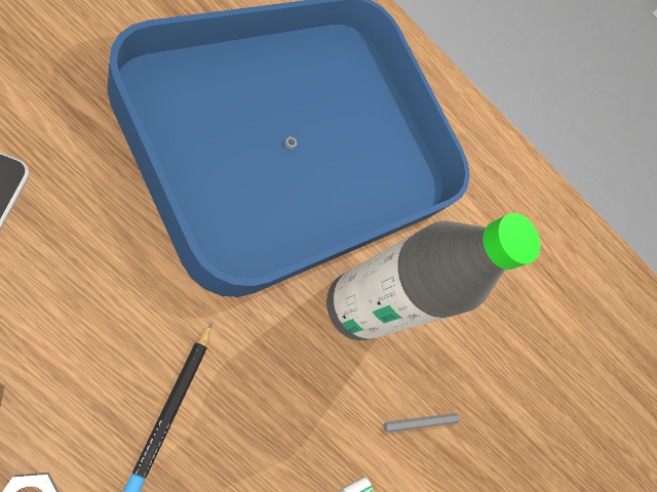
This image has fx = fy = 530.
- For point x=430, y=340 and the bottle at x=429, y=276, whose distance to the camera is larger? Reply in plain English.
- Probably point x=430, y=340.
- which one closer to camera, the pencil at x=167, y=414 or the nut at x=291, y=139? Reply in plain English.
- It's the pencil.
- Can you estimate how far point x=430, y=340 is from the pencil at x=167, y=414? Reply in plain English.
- Around 9.5 inches, point to point.
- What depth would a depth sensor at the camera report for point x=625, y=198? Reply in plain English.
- Approximately 80.7 inches.
